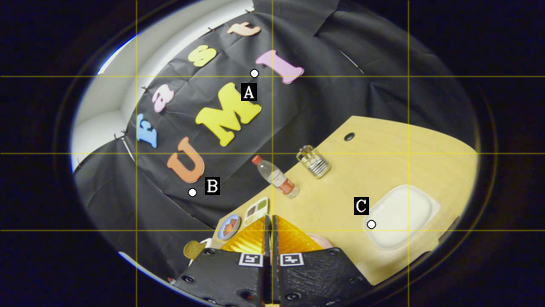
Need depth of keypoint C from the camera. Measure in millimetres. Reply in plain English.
Around 199 mm.
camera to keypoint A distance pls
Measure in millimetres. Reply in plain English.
Somewhere near 698 mm.
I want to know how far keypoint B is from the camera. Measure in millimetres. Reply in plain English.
About 869 mm from the camera.
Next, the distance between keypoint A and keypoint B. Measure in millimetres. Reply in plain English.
approx 1051 mm
